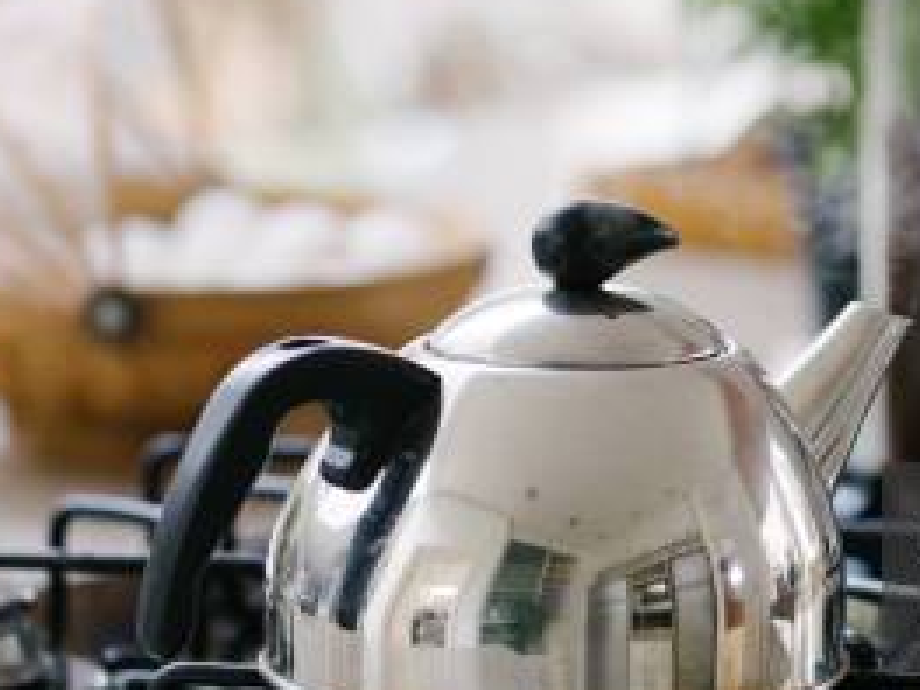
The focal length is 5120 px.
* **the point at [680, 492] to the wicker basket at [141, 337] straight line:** 62 centimetres
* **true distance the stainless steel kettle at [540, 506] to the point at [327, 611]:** 8 centimetres
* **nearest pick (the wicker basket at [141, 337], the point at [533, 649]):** the point at [533, 649]
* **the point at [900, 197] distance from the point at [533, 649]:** 57 centimetres
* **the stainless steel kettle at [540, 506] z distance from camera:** 153 centimetres
